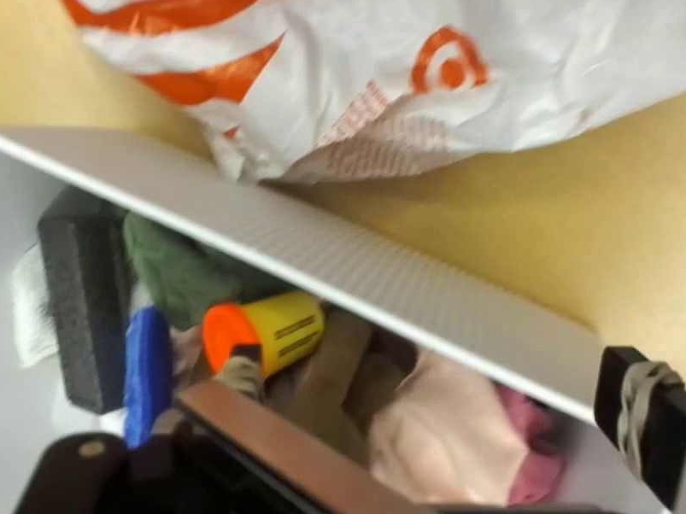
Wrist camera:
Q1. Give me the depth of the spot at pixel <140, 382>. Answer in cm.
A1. 33.8 centimetres or so.

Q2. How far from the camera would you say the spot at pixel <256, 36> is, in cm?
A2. The spot at pixel <256, 36> sits about 32.9 centimetres away.

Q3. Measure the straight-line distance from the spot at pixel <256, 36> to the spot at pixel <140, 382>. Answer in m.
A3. Best guess: 0.196 metres.

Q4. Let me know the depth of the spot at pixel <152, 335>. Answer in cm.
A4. Estimated at 34.8 centimetres.

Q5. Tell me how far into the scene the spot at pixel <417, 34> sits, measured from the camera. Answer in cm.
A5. I'd estimate 30.8 centimetres.

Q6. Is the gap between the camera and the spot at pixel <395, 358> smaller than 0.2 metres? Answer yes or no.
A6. no

